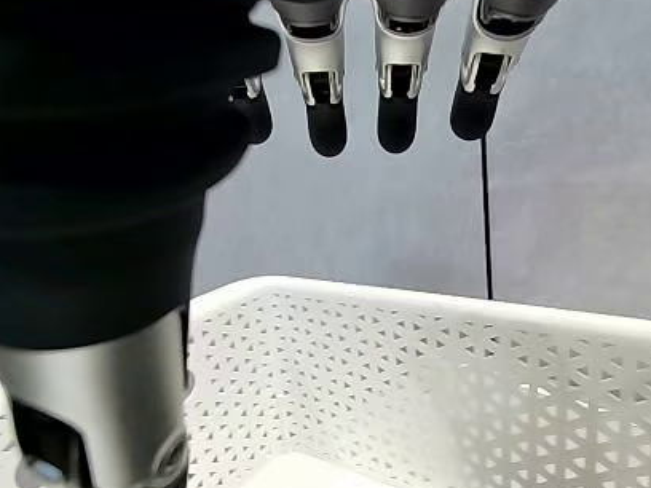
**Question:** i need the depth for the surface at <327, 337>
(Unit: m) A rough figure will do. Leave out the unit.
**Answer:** 0.32

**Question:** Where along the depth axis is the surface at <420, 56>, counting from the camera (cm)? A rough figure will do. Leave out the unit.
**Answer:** 16

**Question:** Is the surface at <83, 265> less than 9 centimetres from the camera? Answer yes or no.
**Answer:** Yes

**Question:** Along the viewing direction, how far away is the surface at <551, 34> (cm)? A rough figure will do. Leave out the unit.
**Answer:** 37

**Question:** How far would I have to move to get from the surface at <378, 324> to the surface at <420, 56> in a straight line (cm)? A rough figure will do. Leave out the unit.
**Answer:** 17

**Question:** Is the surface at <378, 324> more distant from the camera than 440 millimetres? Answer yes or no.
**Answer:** No

